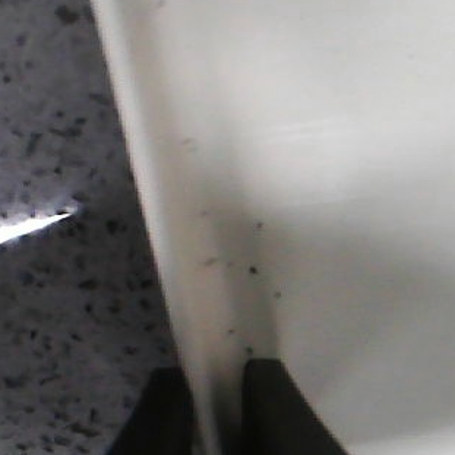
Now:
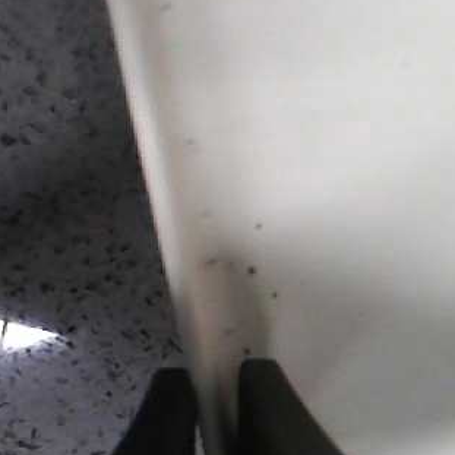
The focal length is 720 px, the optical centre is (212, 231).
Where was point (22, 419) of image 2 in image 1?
[78, 397]
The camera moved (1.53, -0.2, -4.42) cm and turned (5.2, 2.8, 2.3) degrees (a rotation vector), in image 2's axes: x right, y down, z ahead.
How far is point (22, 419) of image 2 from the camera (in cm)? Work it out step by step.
Same point in image 1: (78, 397)
Lens distortion: small
With the camera's turn undone = (78, 397) rotated by (-5.2, -2.8, -2.3) degrees = (46, 476)
Parallax in y = 476 - 419 = 57 px
Pixels from centre = 476 - 231 = 245 px
Depth = (focal length * move down - pixels from centre * move ahead) / parallax = (720 * (-0.2) - 245 * (-4.42)) / 57 = (-144 - (-1082.9)) / 57 = 938.9 / 57 = 16.5 cm
